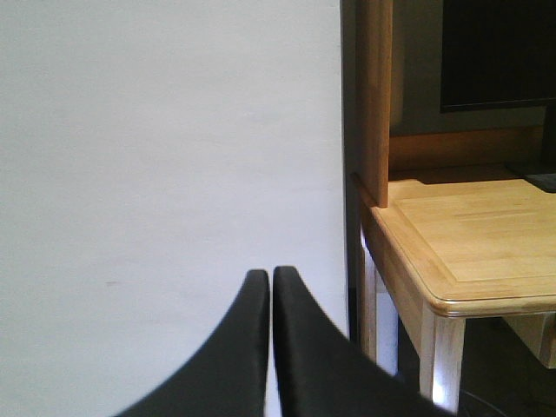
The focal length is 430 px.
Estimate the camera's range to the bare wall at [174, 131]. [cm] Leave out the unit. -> 75.7
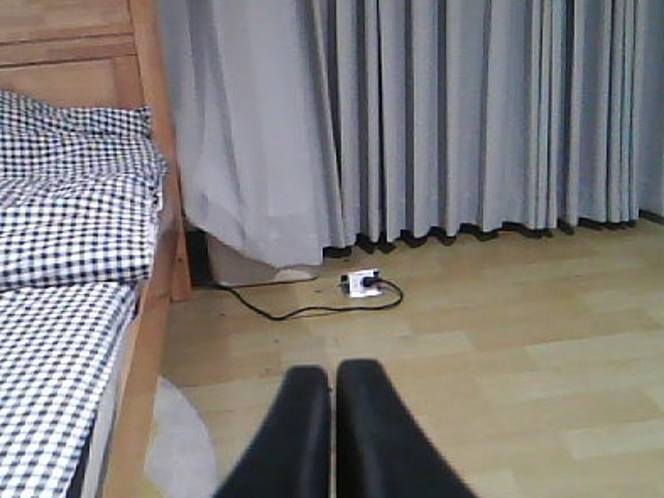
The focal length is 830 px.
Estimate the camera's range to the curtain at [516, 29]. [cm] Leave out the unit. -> 262.2
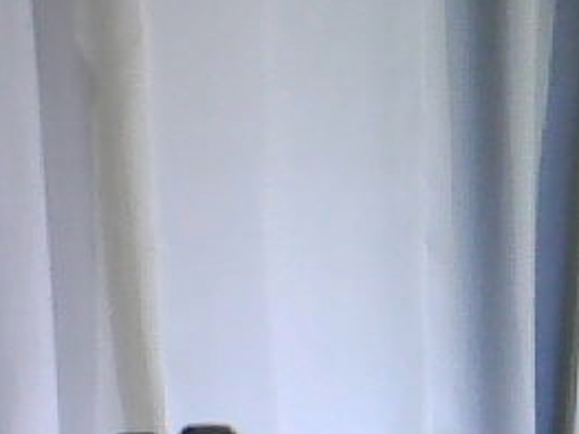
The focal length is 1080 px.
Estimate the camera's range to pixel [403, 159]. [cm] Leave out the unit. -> 88.5
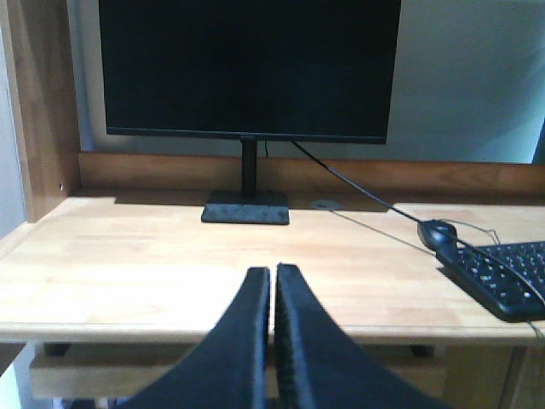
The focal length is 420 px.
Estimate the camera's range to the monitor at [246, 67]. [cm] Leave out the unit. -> 78.3
